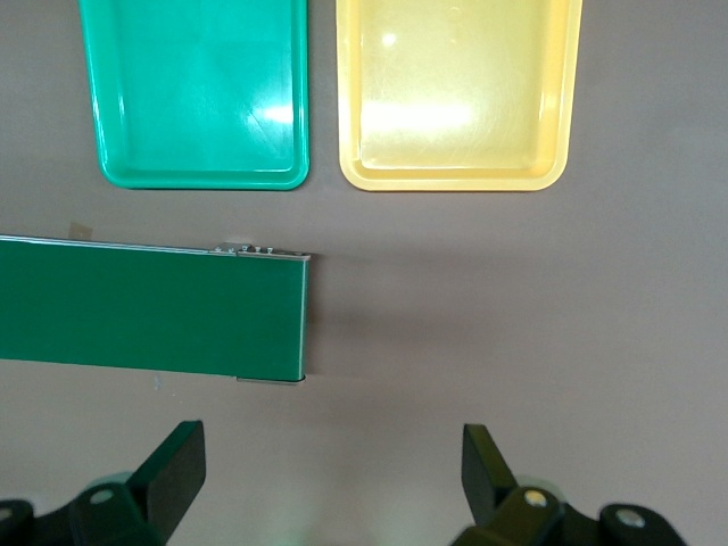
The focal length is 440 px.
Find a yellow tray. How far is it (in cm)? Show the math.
Pixel: (456, 88)
Opposite edges: (339, 95), (572, 95)
Span in the image = 572 - 339 = 233 px
True span ≈ 26.6 cm
Depth = focal length · true span / span in the image = 440 · 26.6 / 233 = 50.2 cm
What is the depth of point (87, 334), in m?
0.523
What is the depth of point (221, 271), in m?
0.504
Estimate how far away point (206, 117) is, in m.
0.532
